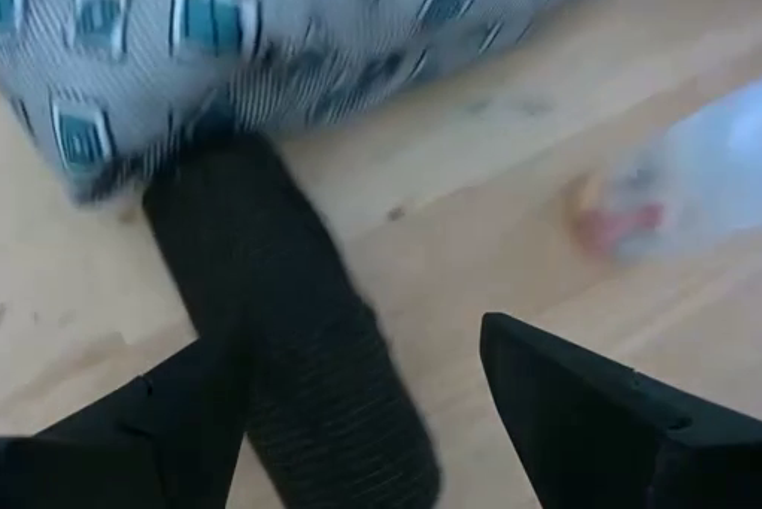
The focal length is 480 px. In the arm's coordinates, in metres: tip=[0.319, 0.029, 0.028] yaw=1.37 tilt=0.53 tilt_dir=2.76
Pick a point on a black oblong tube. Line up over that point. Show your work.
Black oblong tube: at (293, 361)
Spot straight below the gripper: (361, 329)
Gap right in the picture ≈ -0.017 m
Gap up in the picture ≈ -0.008 m
Picture right, in the arm's axes = (cos(yaw), sin(yaw)) = (cos(1.37), sin(1.37)) = (0.199, 0.980)
Picture up, in the arm's axes = (-sin(yaw), cos(yaw)) = (-0.980, 0.199)
Move = gap right * picture right + gap up * picture up = -0.017 * (0.199, 0.980) + (-0.008) * (-0.980, 0.199) = (0.004, -0.018) m
Target = tip + move = (0.319, 0.029) + (0.004, -0.018) = (0.323, 0.011) m
Distance to move = sqrt(0.004^2 + (-0.018)^2) = 0.018 m
Lined up to begin with (within 0.02 m)? 0.018 < 0.02, so yes
